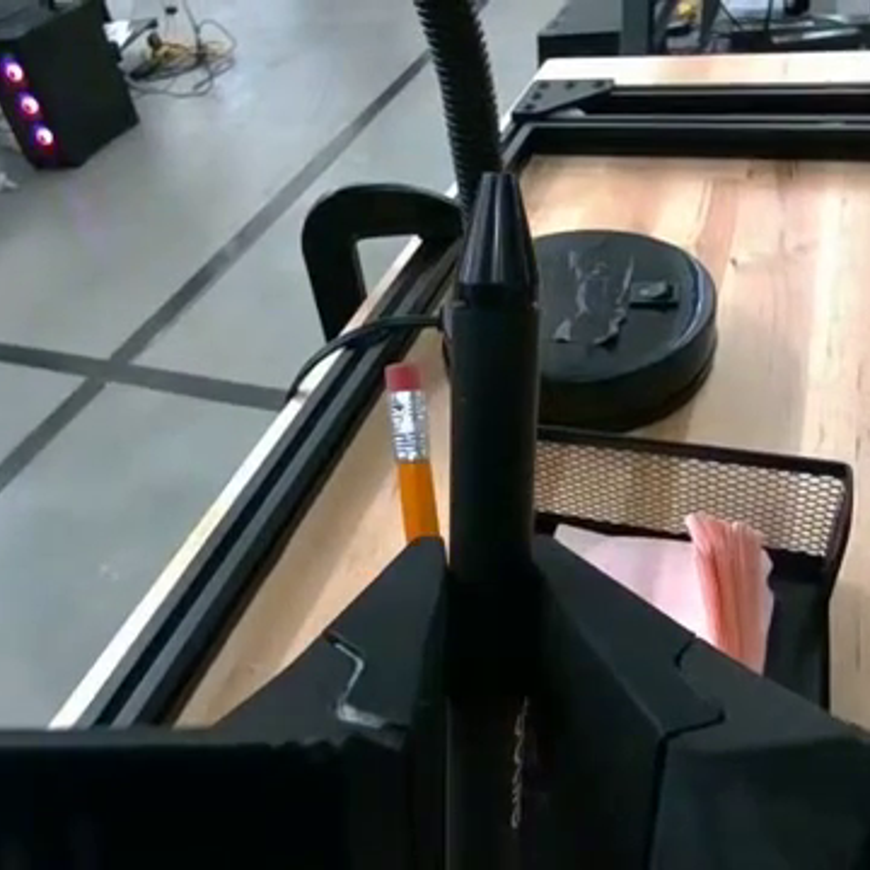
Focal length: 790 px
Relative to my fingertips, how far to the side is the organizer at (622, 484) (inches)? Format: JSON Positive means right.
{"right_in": 2}
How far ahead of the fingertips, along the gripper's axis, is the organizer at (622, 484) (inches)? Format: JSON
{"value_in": 6}
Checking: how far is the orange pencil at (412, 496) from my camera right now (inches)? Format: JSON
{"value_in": 6}
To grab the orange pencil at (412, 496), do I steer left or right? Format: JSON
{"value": "left"}
